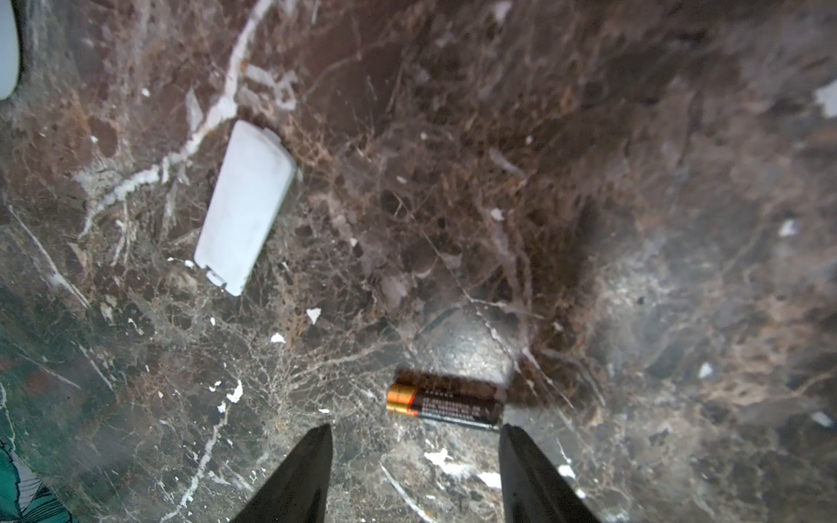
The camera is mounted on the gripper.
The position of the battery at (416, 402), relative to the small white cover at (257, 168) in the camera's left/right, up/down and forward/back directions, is 55 millimeters to the right, 79 millimeters down and 8 millimeters forward.
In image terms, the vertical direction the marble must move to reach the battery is down.
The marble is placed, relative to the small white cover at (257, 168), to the right in this shot.
